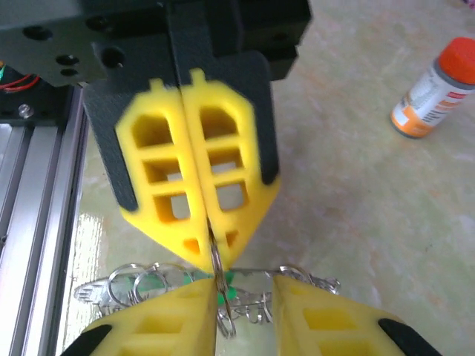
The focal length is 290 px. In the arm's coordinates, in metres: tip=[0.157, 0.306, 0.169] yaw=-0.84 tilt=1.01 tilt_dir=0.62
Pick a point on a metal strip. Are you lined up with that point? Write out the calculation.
Metal strip: pixel (63, 207)
Going straight down, the gripper lands at: (211, 334)
Offset right in the picture ≈ -0.137 m
Offset up in the picture ≈ 0.102 m
Picture right, in the arm's axes = (cos(yaw), sin(yaw)) = (cos(-0.84), sin(-0.84)) = (0.667, -0.745)
Picture up, in the arm's axes = (-sin(yaw), cos(yaw)) = (0.745, 0.667)
Move = offset right * picture right + offset up * picture up = -0.137 * (0.667, -0.745) + 0.102 * (0.745, 0.667) = (-0.015, 0.170) m
Target = tip + move = (0.157, 0.306) + (-0.015, 0.170) = (0.142, 0.476) m
Length of the move = sqrt((-0.015)^2 + 0.170^2) = 0.171 m
Lined up (within 0.02 m)? 0.171 >= 0.02, so no
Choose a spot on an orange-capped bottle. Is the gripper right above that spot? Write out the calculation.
Orange-capped bottle: pixel (447, 81)
Going straight down, the gripper lands at: (211, 334)
Offset right in the picture ≈ 0.231 m
Offset up in the picture ≈ 0.223 m
Picture right, in the arm's axes = (cos(yaw), sin(yaw)) = (cos(-0.84), sin(-0.84)) = (0.667, -0.745)
Picture up, in the arm's axes = (-sin(yaw), cos(yaw)) = (0.745, 0.667)
Move = offset right * picture right + offset up * picture up = 0.231 * (0.667, -0.745) + 0.223 * (0.745, 0.667) = (0.320, -0.023) m
Target = tip + move = (0.157, 0.306) + (0.320, -0.023) = (0.477, 0.283) m
Length of the move = sqrt(0.320^2 + (-0.023)^2) = 0.321 m
Lined up (within 0.02 m)? 0.321 >= 0.02, so no
